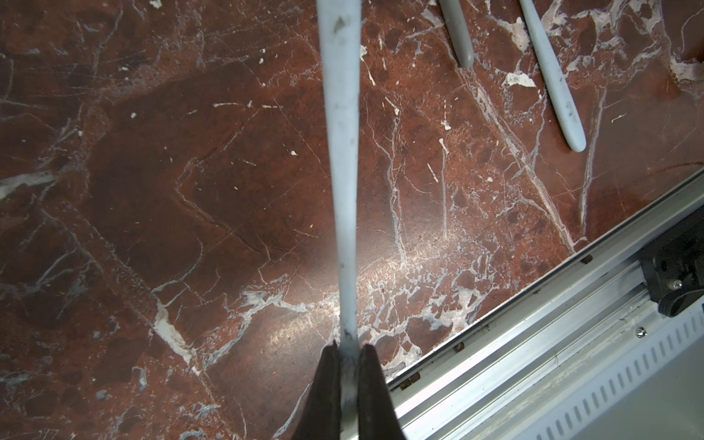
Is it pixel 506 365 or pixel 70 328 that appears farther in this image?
pixel 506 365

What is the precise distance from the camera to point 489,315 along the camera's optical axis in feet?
0.695

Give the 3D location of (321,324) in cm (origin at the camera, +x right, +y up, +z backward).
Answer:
(-2.2, -7.4, -18.4)

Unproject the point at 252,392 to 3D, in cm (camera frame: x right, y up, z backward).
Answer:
(-7.1, -11.8, -17.9)

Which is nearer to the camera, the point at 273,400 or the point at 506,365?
the point at 273,400

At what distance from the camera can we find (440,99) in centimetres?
18.8

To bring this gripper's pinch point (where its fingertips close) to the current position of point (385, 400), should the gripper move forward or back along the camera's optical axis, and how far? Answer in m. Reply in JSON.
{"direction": "back", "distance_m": 0.028}

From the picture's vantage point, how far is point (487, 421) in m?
0.215

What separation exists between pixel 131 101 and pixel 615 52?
1.239 ft

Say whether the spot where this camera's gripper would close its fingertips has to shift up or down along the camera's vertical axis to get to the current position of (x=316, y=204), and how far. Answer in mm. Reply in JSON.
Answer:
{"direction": "up", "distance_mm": 60}

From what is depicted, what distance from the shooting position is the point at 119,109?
15.1 centimetres

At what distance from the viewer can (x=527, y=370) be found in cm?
22.1

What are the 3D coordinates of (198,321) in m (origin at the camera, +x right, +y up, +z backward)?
(-0.103, -0.066, -0.168)

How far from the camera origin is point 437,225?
19.5 cm

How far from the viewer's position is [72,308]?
6.07 inches

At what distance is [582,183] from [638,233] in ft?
0.272

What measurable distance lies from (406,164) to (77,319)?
0.783 ft

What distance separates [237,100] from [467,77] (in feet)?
0.558

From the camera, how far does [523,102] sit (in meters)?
0.202

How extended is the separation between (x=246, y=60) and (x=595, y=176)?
0.299 meters

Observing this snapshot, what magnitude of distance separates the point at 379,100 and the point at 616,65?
219 mm

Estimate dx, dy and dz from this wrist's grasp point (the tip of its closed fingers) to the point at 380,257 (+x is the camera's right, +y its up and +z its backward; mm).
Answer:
(23, 23, -93)

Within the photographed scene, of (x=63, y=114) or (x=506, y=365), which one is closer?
(x=63, y=114)

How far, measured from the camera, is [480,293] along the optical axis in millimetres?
208

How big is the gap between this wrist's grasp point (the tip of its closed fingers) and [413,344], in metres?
0.124
